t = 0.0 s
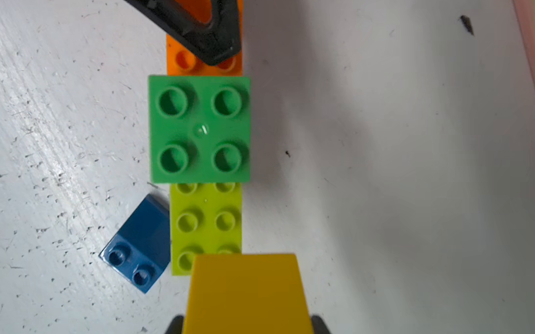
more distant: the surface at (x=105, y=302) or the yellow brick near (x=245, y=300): The surface at (x=105, y=302)
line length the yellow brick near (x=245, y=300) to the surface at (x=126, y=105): 14.1 centimeters
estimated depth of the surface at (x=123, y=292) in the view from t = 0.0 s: 20.6 centimeters
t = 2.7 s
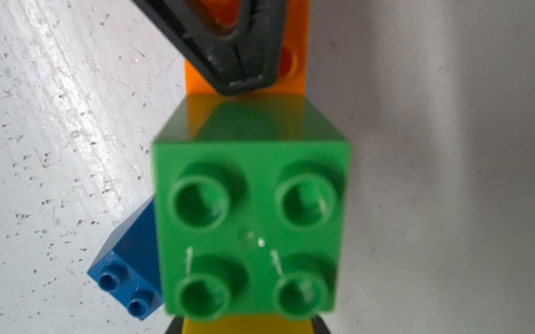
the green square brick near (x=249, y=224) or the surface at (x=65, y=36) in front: The green square brick near (x=249, y=224)
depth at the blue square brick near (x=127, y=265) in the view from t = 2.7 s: 13.3 centimeters
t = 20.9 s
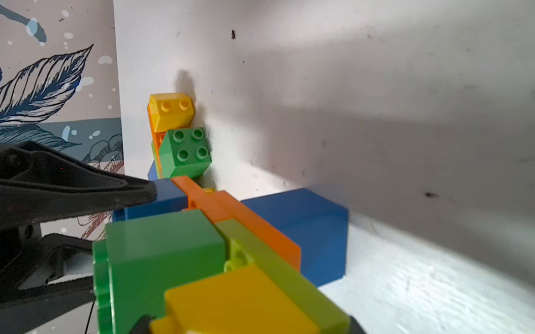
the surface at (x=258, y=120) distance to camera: 19.9 centimeters
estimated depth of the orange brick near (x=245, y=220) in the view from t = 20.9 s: 12.6 centimeters
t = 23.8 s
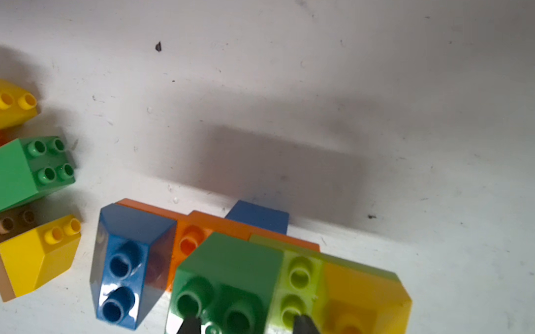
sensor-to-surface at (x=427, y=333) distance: 20.1 centimeters
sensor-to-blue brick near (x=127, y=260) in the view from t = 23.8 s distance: 11.6 centimeters
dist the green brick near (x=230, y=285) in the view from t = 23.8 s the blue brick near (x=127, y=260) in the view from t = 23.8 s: 4.3 centimeters
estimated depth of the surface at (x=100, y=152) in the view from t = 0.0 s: 18.9 centimeters
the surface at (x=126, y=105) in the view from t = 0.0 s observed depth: 18.7 centimeters
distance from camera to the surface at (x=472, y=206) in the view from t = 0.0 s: 23.2 centimeters
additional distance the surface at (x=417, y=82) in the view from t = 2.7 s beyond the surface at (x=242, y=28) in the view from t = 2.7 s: 8.7 centimeters
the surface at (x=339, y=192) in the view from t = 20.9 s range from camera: 15.2 centimeters
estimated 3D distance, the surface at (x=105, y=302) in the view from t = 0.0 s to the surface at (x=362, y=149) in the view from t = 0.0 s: 18.4 centimeters
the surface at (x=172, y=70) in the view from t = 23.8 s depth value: 19.4 centimeters
